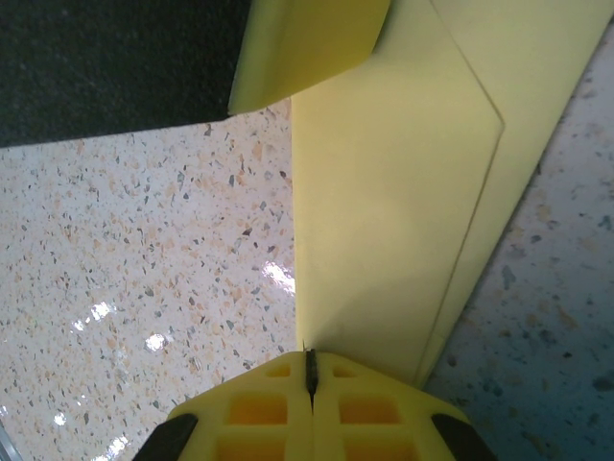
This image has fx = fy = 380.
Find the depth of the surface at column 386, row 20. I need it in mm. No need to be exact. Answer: 77
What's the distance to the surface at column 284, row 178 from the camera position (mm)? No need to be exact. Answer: 97
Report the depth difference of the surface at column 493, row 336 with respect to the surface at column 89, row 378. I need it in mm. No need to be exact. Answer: -77
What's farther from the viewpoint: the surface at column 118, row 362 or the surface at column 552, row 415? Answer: surface at column 118, row 362
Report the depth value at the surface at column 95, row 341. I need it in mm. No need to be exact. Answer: 148
